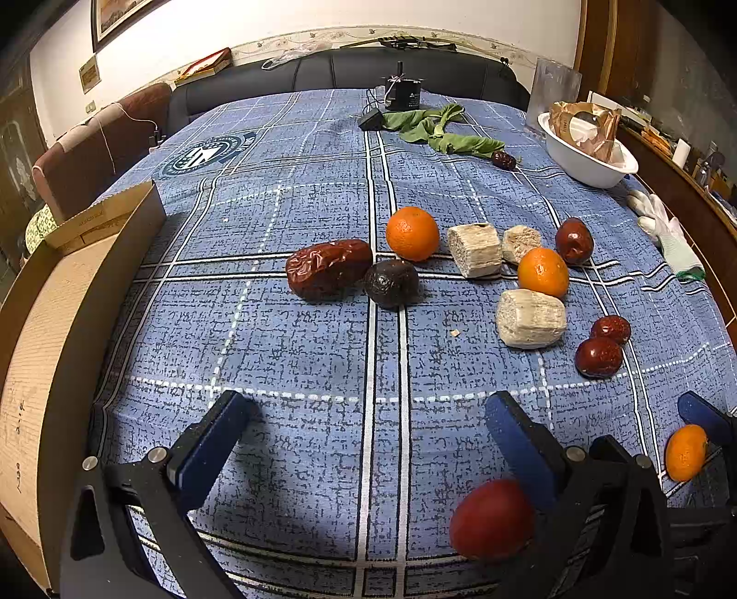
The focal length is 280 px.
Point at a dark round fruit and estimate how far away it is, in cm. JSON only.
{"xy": [390, 281], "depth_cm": 13.3}
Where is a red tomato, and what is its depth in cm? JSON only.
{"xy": [492, 523], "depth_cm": 6.4}
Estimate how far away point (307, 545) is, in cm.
7.7
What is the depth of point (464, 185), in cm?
21.1
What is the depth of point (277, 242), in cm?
17.5
